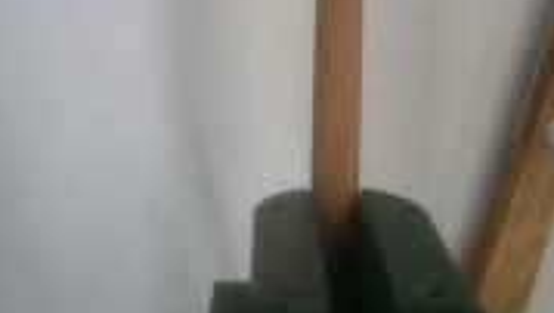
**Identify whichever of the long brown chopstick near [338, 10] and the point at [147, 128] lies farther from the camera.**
point at [147, 128]

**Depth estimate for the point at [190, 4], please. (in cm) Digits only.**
15.4

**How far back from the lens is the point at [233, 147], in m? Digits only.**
0.155

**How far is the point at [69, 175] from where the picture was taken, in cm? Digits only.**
14.9

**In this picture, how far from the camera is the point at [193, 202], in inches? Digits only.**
6.0

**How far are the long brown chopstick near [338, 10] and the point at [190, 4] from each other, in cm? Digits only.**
7.0

